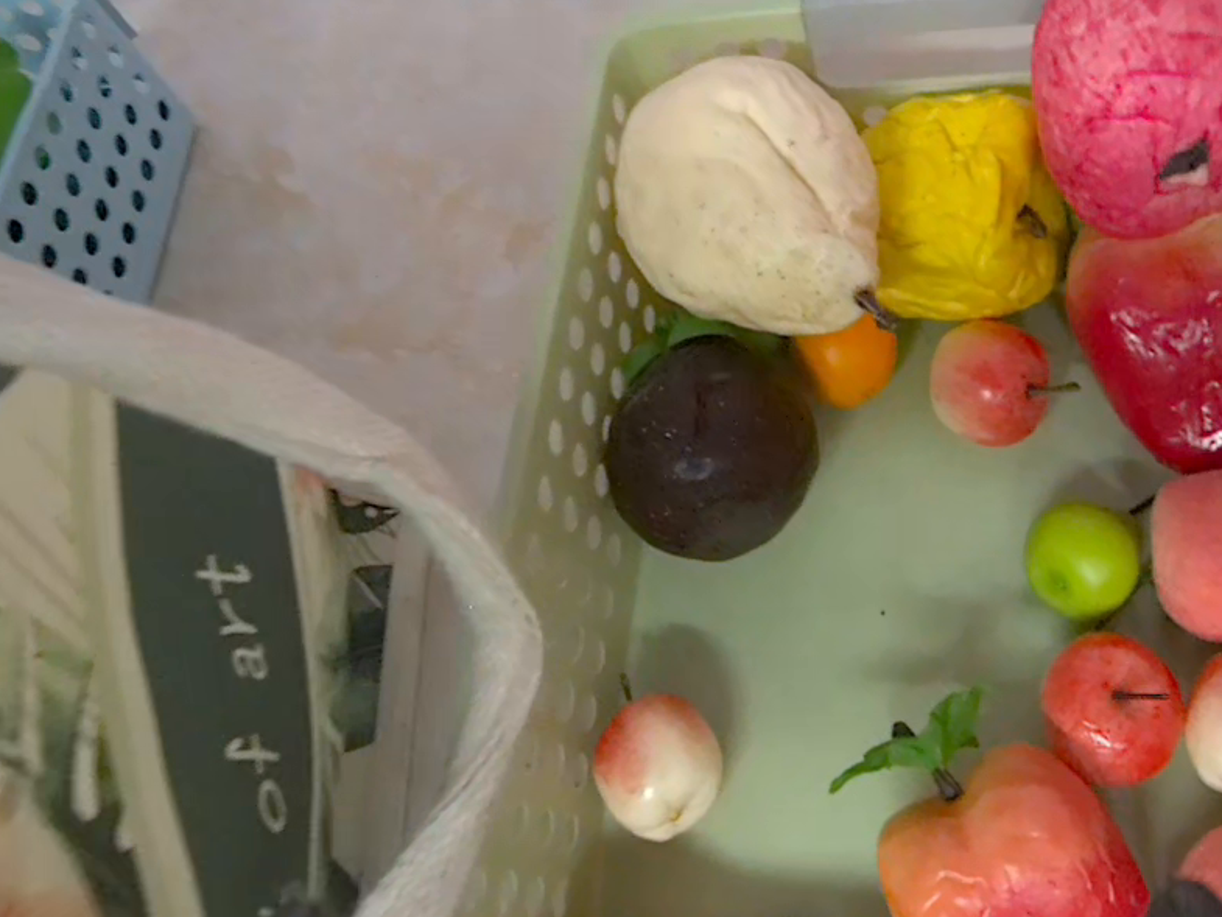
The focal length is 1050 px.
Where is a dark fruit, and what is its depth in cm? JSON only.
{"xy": [712, 450], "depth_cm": 28.5}
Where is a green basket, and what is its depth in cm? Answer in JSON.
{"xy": [816, 639], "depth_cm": 30.8}
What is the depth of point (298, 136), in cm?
45.6
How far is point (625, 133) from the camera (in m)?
0.330
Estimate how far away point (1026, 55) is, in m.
0.313
